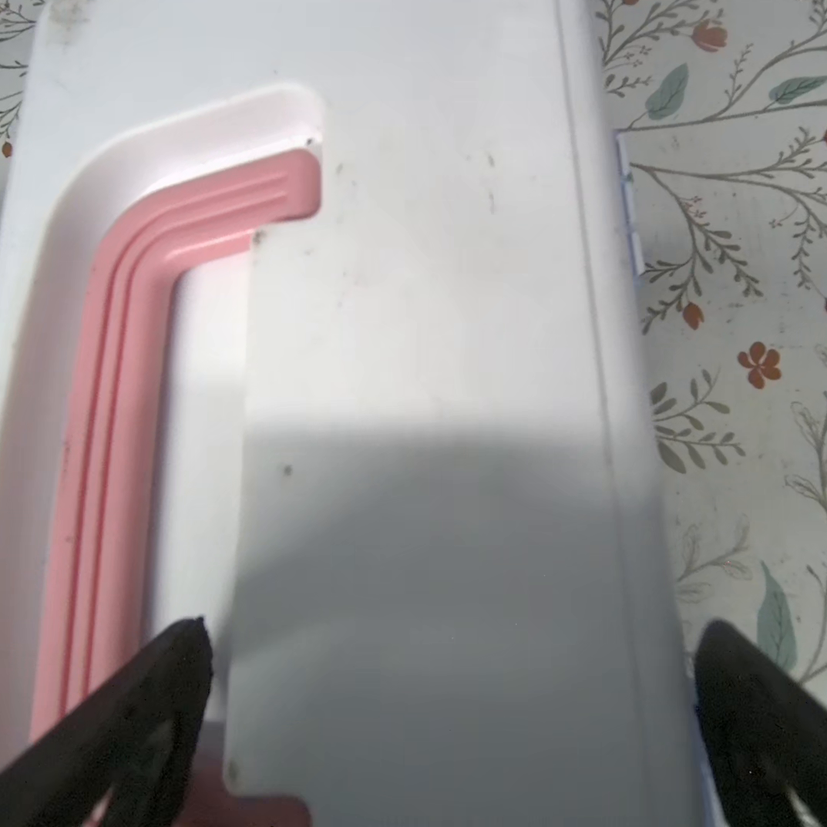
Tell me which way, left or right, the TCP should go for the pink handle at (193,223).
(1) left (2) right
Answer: (1)
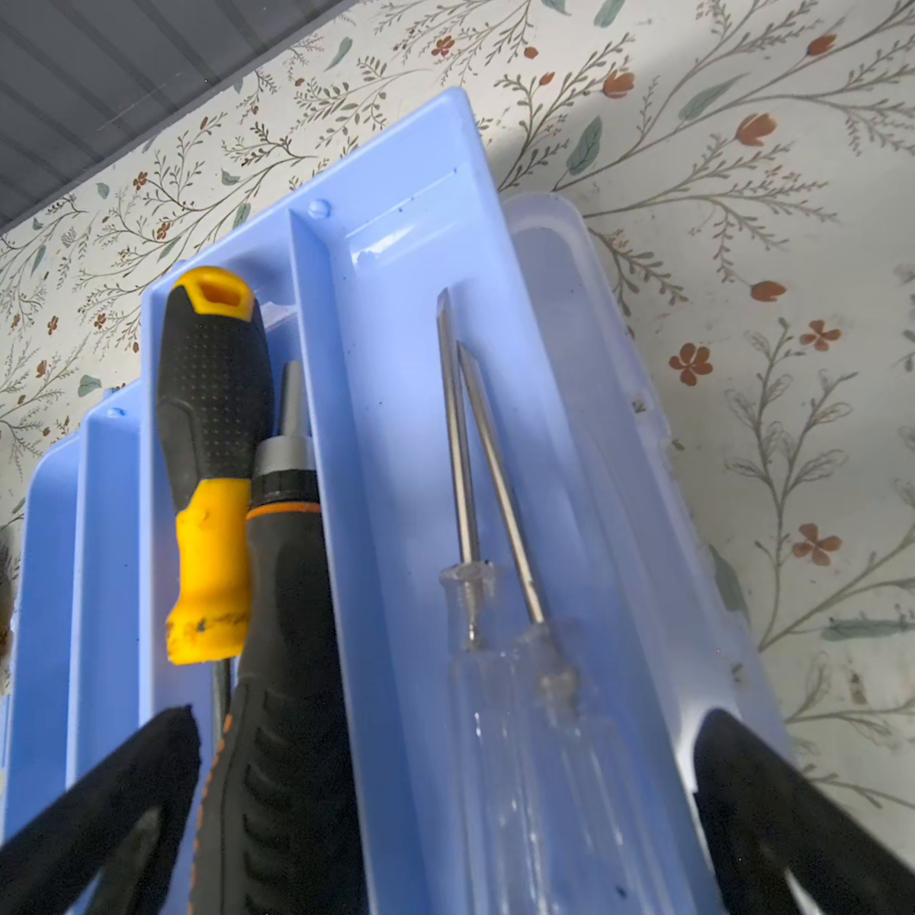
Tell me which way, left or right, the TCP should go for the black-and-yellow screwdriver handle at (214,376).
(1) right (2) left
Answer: (2)
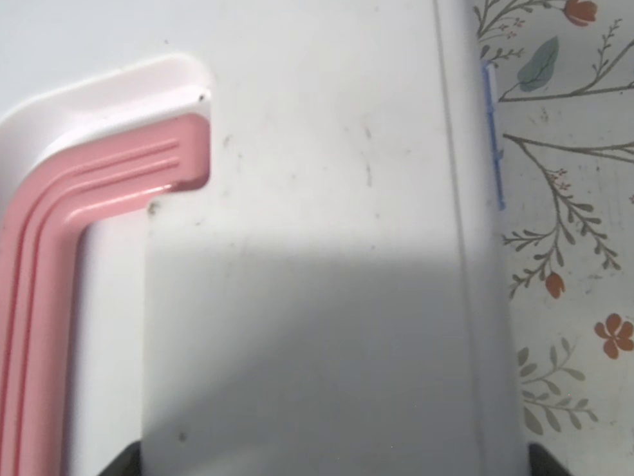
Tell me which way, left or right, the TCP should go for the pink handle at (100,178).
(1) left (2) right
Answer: (1)
